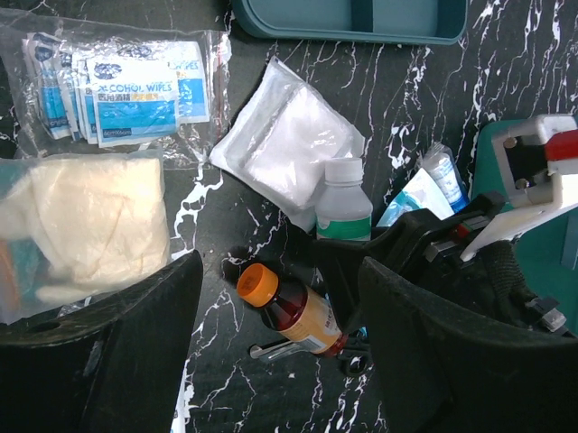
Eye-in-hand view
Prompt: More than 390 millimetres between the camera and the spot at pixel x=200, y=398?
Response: no

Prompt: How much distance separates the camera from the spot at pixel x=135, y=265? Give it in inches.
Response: around 8.6 inches

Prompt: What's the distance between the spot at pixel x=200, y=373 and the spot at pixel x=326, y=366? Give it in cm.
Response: around 12.9 centimetres

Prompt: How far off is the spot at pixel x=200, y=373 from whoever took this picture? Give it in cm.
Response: around 27.9 centimetres

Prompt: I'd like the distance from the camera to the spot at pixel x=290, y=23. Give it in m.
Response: around 0.255 metres

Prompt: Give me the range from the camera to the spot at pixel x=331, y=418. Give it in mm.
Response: around 366 millimetres

